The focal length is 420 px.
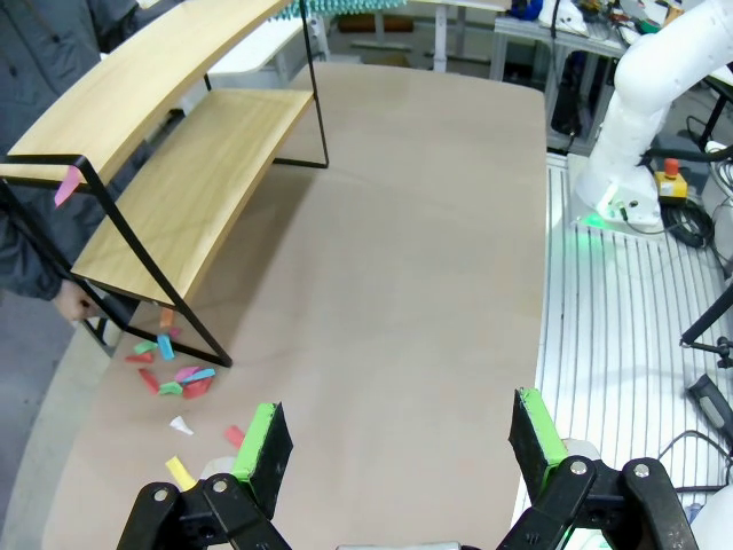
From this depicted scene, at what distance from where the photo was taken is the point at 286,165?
0.75 meters

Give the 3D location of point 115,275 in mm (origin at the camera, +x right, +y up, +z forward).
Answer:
(-303, 8, 428)

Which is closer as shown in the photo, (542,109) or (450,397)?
(450,397)

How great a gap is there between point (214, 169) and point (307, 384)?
12.13 inches

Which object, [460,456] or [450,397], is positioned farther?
[450,397]

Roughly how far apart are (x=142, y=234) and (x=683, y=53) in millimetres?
838

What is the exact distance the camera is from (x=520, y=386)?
1.635 ft

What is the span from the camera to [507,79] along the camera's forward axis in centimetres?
225.0

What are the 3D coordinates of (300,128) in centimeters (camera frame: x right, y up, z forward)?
(-14.6, 31.6, 81.3)

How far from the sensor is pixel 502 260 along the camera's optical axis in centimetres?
60.6

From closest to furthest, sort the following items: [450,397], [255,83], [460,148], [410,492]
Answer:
[410,492]
[450,397]
[460,148]
[255,83]

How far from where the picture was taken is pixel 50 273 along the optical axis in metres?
0.58

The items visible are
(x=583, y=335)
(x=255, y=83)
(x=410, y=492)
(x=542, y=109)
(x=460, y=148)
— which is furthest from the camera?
(x=255, y=83)

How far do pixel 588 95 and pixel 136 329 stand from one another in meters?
2.57

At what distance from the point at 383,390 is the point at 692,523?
1.915 ft

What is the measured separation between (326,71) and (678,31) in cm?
79.9

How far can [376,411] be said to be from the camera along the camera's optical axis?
0.49 m

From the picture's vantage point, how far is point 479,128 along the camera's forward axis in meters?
0.79

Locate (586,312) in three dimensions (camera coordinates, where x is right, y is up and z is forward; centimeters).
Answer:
(40.5, -5.6, 71.0)

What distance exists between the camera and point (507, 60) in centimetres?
238.3

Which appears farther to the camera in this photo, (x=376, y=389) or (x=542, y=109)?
(x=542, y=109)

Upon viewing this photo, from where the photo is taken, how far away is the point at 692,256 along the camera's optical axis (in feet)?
2.49

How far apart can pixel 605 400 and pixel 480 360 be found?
28.9 centimetres
